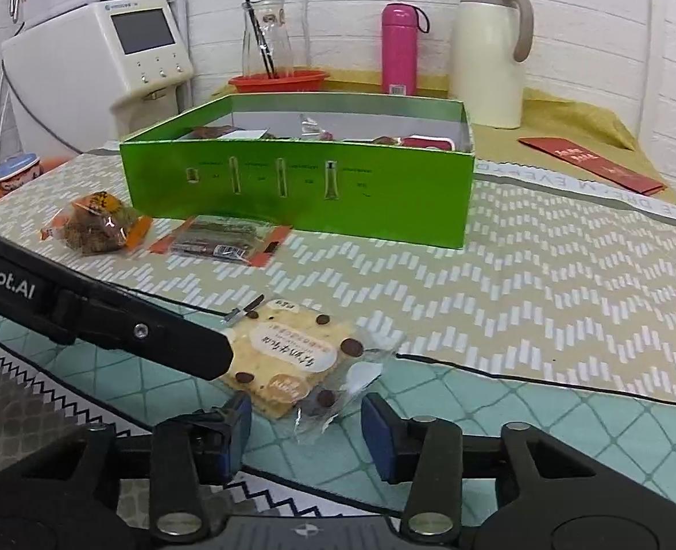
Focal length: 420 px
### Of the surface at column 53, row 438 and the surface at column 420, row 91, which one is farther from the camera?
surface at column 420, row 91

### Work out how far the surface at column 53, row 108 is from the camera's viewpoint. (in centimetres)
75.9

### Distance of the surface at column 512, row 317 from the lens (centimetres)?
22.7

